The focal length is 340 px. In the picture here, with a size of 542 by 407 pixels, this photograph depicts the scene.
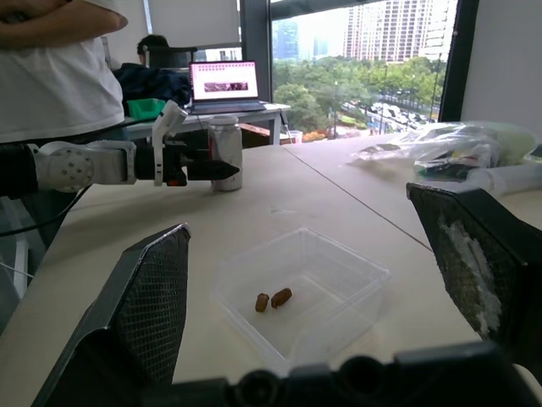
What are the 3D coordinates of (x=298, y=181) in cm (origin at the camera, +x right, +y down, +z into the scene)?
(5.6, -3.7, 57.4)

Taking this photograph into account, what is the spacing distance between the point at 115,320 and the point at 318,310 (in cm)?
24.7

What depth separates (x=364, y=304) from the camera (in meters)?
0.245

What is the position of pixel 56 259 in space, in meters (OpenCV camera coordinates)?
(-0.234, 0.063, 0.368)

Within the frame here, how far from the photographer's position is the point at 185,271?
0.316 feet

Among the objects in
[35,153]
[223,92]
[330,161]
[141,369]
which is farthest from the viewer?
[223,92]

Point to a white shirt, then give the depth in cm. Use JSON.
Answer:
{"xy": [59, 69], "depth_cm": 83.4}

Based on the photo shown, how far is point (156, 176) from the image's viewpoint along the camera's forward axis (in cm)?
45.2

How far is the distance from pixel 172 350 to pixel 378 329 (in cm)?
22.5

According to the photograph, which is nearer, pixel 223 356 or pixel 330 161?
pixel 223 356

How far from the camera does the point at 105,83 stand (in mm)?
887

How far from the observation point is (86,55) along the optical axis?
2.825 ft

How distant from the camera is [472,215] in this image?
0.229 feet

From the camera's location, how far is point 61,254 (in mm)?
375

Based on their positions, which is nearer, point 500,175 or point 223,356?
point 223,356

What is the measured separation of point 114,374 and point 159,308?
16 millimetres

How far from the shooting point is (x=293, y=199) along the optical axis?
50.3cm

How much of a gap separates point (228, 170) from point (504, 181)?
385 mm
